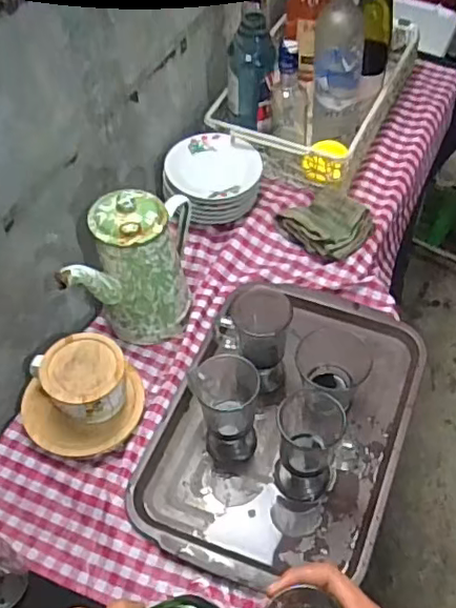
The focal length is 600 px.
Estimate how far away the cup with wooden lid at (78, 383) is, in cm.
78.1
